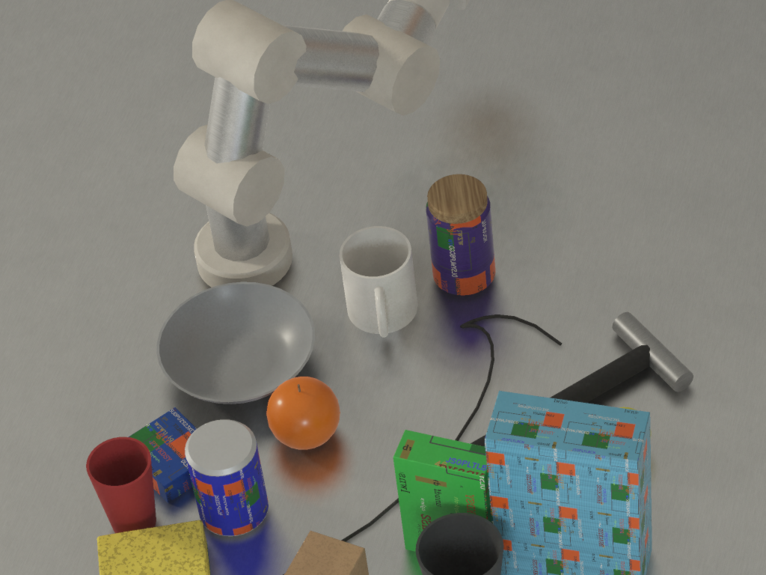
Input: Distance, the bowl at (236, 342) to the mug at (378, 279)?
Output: About 0.19 meters, straight-line.
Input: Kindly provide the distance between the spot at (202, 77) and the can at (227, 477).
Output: 0.73 meters or so.
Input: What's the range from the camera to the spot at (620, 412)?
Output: The spot at (620, 412) sits about 2.40 meters away.
